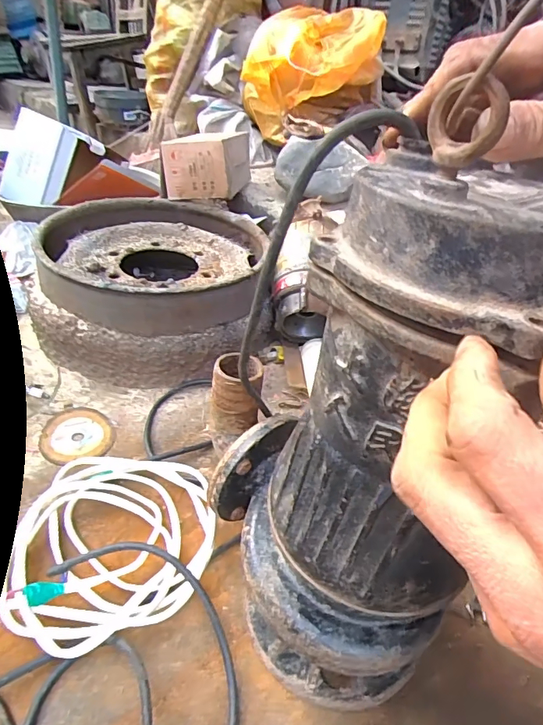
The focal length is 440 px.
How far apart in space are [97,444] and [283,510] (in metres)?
0.36

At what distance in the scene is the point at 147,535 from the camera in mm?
489

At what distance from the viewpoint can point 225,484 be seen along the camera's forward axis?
0.41m

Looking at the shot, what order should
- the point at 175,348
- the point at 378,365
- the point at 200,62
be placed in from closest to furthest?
the point at 378,365 → the point at 175,348 → the point at 200,62

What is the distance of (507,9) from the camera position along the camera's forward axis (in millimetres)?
1372

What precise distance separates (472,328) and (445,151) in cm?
6.8

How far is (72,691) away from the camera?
14.54 inches

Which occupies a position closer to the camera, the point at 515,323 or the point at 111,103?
the point at 515,323

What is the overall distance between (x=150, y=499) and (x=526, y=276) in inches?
18.11

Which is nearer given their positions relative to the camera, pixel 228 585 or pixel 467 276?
pixel 467 276

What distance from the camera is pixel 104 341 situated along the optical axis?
2.128ft

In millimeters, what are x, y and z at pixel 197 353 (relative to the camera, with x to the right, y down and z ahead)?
(-113, -14, 676)

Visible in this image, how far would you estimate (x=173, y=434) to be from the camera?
62.1 centimetres

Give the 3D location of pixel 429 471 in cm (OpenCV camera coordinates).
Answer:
(5.1, 3.5, 14.2)

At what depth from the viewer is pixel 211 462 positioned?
585 mm

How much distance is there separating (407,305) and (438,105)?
0.248 ft

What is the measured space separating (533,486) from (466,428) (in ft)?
0.07

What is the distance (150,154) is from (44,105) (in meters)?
1.37

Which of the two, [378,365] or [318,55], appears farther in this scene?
[318,55]

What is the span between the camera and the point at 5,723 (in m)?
0.34

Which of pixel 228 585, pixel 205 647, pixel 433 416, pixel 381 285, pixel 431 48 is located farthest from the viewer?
pixel 431 48

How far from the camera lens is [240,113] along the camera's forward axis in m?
1.25

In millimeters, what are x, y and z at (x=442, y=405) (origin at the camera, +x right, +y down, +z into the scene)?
(63, 16, 161)
